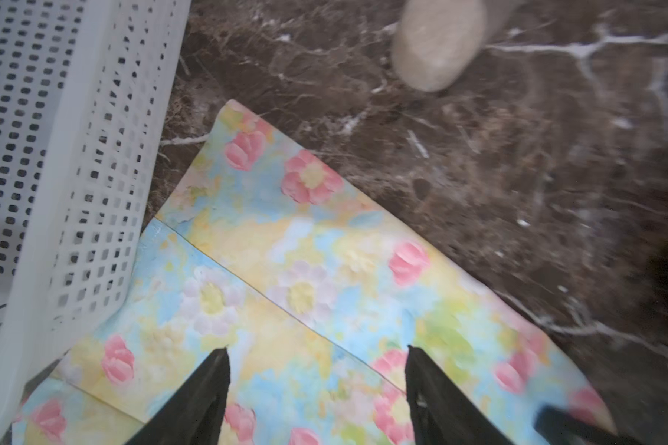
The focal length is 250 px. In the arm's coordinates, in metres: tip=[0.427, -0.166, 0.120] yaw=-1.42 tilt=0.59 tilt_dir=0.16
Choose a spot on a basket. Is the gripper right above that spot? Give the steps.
Basket: at (78, 154)
Going straight down, the gripper lands at: (316, 305)
Offset right in the image ≈ -0.127 m
Offset up in the image ≈ 0.088 m
Image right, in the arm's axes = (cos(yaw), sin(yaw)) = (cos(-1.42), sin(-1.42)) = (0.150, -0.989)
Image up, in the arm's axes = (-sin(yaw), cos(yaw)) = (0.989, 0.150)
Move = offset right × image right + offset up × image up = -0.127 × (0.150, -0.989) + 0.088 × (0.989, 0.150) = (0.068, 0.139) m
New position = tip + move = (0.427, -0.166) + (0.068, 0.139) = (0.495, -0.027) m
Length of the move = √(0.068² + 0.139²) = 0.155 m
Lined up (within 0.02 m)? 0.155 ≥ 0.02, so no
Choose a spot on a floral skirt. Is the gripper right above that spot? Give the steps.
Floral skirt: at (310, 247)
Going straight down, the gripper lands at: (316, 305)
Offset right in the image ≈ -0.006 m
Offset up in the image ≈ 0.043 m
Image right, in the arm's axes = (cos(yaw), sin(yaw)) = (cos(-1.42), sin(-1.42)) = (0.150, -0.989)
Image up, in the arm's axes = (-sin(yaw), cos(yaw)) = (0.989, 0.150)
Move = offset right × image right + offset up × image up = -0.006 × (0.150, -0.989) + 0.043 × (0.989, 0.150) = (0.042, 0.012) m
New position = tip + move = (0.427, -0.166) + (0.042, 0.012) = (0.469, -0.154) m
Length of the move = √(0.042² + 0.012²) = 0.044 m
Lined up (within 0.02 m)? 0.044 ≥ 0.02, so no
